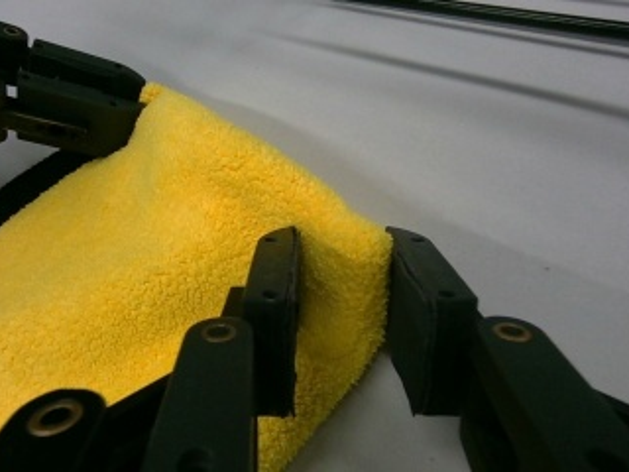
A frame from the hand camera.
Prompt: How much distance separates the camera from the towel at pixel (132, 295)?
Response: 9.9 cm

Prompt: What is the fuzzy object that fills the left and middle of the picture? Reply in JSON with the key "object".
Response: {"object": "yellow towel"}

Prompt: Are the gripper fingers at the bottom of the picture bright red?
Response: No, those gripper fingers are black.

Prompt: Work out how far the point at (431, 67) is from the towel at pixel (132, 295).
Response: 11.6 cm

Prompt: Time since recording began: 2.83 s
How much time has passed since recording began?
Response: 2.83 s

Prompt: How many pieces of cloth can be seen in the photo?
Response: There is one piece of cloth.

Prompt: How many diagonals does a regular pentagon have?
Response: Five diagonals

